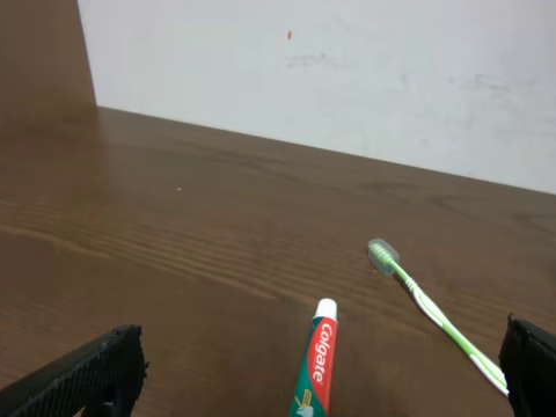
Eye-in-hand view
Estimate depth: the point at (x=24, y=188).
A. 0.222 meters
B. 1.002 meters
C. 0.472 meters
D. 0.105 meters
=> C.
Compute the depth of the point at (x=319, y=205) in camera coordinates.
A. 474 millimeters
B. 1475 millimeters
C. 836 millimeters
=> A.
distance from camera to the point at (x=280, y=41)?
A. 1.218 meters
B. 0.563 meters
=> B.
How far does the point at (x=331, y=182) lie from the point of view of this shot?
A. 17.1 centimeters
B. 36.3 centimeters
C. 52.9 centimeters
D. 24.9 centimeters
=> C.
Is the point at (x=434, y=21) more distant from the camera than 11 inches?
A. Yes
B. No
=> A.
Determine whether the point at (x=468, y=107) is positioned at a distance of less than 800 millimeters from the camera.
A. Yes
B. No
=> A.
